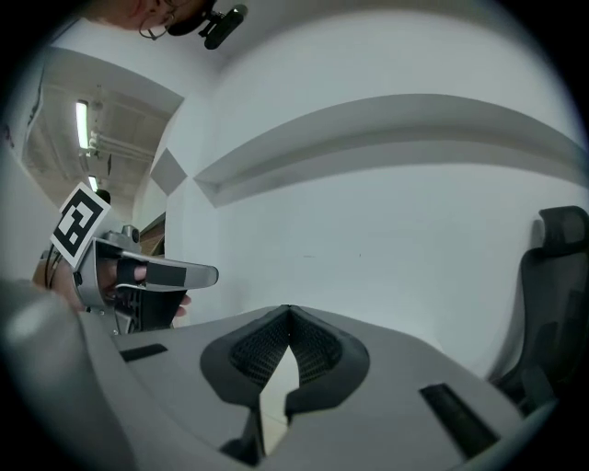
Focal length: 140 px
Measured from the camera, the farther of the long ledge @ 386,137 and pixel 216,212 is pixel 216,212.
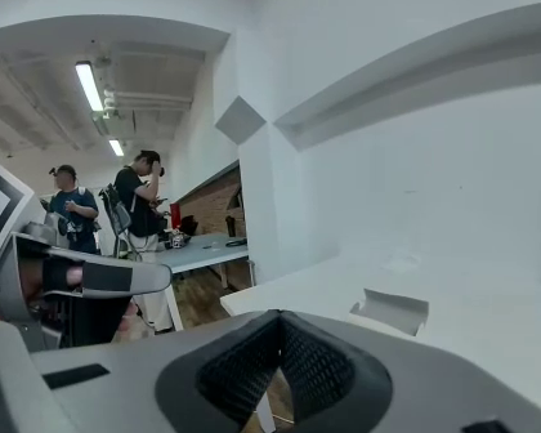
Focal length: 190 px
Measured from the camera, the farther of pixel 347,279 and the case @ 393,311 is pixel 347,279.
